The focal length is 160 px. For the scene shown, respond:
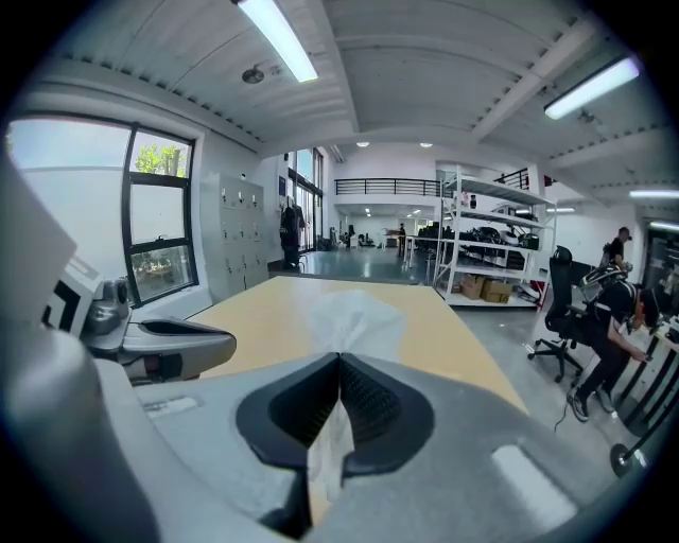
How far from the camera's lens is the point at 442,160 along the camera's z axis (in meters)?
3.961

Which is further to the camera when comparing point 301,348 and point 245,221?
point 245,221

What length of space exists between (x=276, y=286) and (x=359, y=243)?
15.320ft

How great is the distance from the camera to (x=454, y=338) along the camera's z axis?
41.2cm

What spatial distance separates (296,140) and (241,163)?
992 millimetres

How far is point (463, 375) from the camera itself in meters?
0.276

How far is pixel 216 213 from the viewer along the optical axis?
1.530 m

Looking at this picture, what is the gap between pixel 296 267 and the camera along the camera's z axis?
3.381 metres

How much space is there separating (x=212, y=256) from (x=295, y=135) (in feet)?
7.563

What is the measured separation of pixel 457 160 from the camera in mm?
3836

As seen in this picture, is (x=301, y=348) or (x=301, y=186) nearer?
(x=301, y=348)

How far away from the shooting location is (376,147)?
4.264m

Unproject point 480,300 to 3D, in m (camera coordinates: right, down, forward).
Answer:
(1.993, 0.373, 1.871)

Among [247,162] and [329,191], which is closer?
[247,162]

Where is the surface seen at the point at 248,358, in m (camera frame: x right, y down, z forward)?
(-0.231, 0.211, 0.343)

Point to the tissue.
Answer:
[350,315]

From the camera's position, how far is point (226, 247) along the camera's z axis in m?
1.695

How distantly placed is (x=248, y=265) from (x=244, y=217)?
66.8 centimetres
